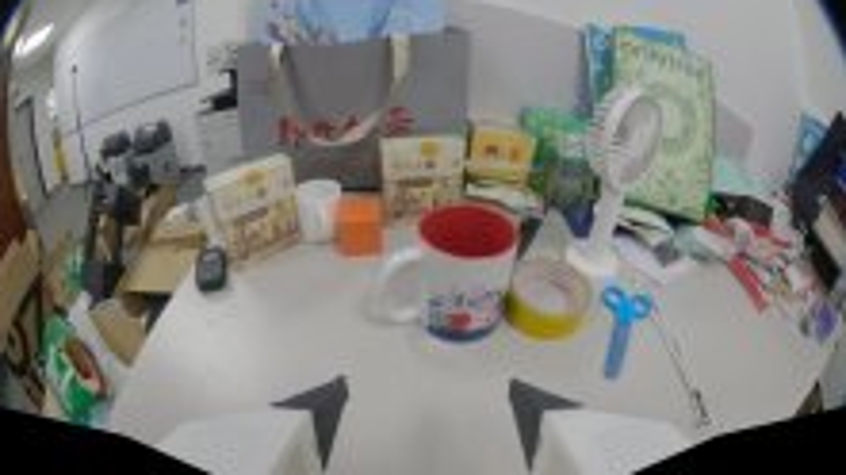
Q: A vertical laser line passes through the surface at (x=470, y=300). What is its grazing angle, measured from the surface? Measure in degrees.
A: 0 degrees.
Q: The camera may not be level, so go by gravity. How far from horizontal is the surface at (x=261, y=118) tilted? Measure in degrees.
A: 89 degrees.
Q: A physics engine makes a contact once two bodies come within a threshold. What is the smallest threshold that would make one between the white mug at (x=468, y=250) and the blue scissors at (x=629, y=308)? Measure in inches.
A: 4.1 inches.
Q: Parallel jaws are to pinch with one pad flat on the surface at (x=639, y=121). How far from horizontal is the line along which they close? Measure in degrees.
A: 2 degrees.
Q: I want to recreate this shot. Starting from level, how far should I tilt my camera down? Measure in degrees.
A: 35 degrees.
